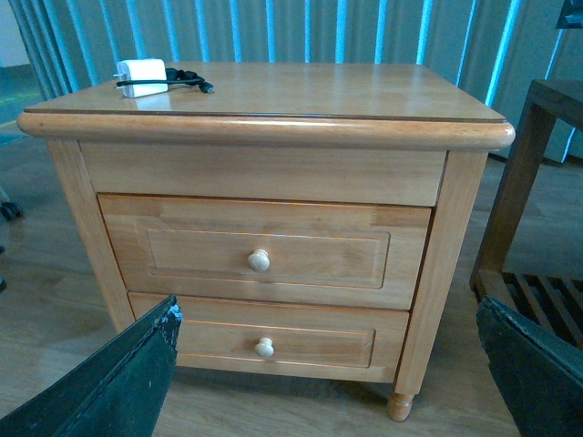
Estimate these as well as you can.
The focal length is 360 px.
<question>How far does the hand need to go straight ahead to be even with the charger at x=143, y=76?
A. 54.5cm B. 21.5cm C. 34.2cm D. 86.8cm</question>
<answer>C.</answer>
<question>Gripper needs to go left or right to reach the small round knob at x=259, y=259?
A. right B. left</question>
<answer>B.</answer>
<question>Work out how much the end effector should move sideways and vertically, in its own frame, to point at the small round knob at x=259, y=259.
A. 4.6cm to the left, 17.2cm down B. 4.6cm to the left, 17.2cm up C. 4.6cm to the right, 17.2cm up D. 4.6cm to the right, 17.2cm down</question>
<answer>A.</answer>
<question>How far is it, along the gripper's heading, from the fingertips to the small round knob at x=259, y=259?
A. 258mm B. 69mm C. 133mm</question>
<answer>A.</answer>
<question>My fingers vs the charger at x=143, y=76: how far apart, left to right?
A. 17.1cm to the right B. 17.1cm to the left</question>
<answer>B.</answer>
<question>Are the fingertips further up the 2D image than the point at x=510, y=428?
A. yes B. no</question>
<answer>A.</answer>
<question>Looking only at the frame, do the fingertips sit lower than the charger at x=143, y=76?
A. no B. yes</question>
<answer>B.</answer>
